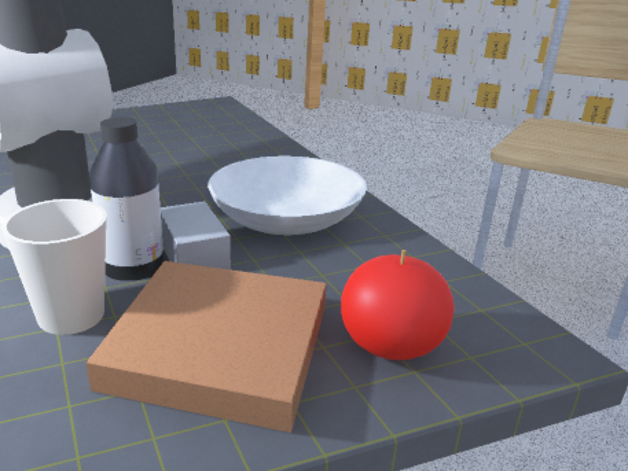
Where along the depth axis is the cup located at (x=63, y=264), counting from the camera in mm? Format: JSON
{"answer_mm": 406}
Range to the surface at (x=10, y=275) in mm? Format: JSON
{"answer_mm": 511}
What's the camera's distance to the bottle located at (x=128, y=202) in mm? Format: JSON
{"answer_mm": 482}
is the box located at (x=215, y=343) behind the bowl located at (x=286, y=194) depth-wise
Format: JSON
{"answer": false}
